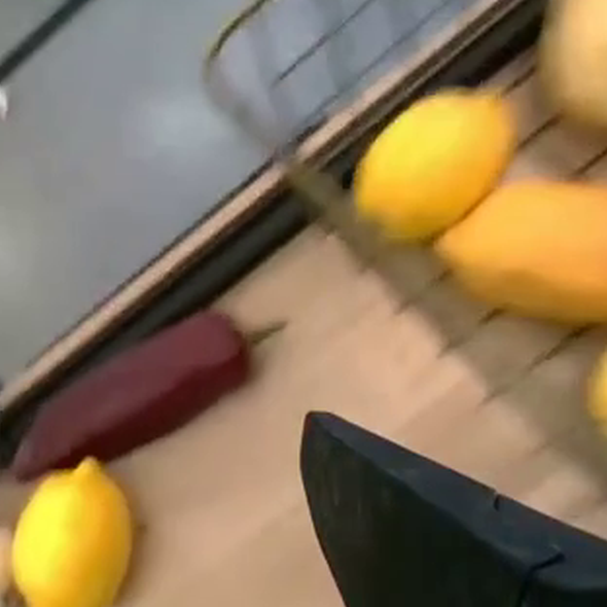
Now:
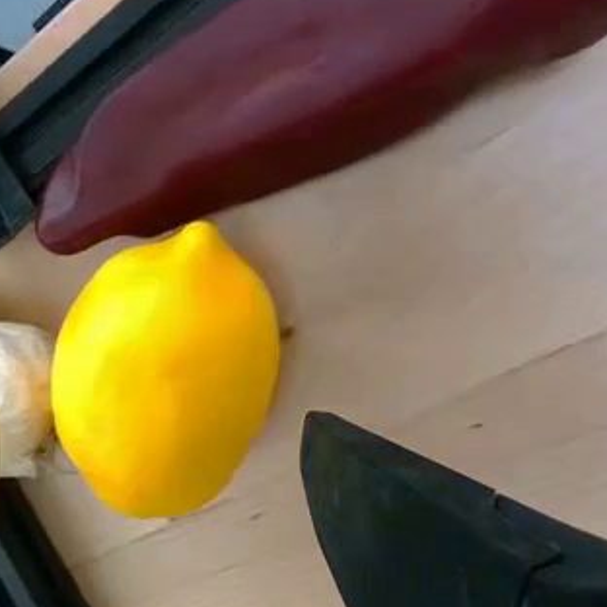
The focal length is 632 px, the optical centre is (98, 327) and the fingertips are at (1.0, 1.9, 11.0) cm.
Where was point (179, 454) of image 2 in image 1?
[79, 575]
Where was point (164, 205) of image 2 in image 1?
[74, 454]
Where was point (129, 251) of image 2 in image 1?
[55, 475]
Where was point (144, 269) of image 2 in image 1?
[60, 482]
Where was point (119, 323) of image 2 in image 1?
[47, 510]
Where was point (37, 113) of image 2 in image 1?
[18, 412]
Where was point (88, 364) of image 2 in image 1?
[31, 533]
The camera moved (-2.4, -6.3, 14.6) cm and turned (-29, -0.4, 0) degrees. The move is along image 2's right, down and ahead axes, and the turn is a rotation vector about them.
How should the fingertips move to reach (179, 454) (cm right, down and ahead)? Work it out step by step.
In image 1: (79, 575)
Lens distortion: small
With the camera's turn undone = (79, 575) rotated by (29, 0.4, 0) degrees = (85, 243)
Disparity in y = 243 - 454 = -211 px
Pixels from centre = 243 - 327 = -84 px
Depth = (focal length × move down - pixels from centre × move ahead) / disparity = (632 × (-6.3) - (-84) × 14.6) / (-211) = (-3981.6 - (-1226.4)) / (-211) = -2755.2 / (-211) = 13.1 cm
Right of the camera = (x - centre x) × depth / focal length = (179 - 98) × 13.1 / 632 = 1.7 cm
Down from the camera = (y - centre y) × depth / focal length = (454 - 327) × 13.1 / 632 = 2.6 cm
Offset = (right, down, depth) - fingertips = (1.7, 2.6, 13.1) - (1.0, 1.9, 11.0) = (0.7, 0.7, 2.1) cm
Between the fingers? no
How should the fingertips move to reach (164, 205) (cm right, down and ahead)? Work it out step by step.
In image 1: (74, 454)
Lens distortion: small
With the camera's turn undone = (74, 454) rotated by (29, 0.4, 0) degrees = (78, 126)
Disparity in x = 78 - 164 = -86 px
Pixels from centre = 78 - 98 = -20 px
Depth = (focal length × move right - pixels from centre × move ahead) / disparity = (632 × (-2.4) - (-20) × 14.6) / (-86) = (-1516.8 - (-292)) / (-86) = -1224.8 / (-86) = 14.2 cm
Right of the camera = (x - centre x) × depth / focal length = (164 - 98) × 14.2 / 632 = 1.5 cm
Down from the camera = (y - centre y) × depth / focal length = (205 - 327) × 14.2 / 632 = -2.7 cm
Offset = (right, down, depth) - fingertips = (1.5, -2.7, 14.2) - (1.0, 1.9, 11.0) = (0.5, -4.6, 3.2) cm
Between the fingers? no
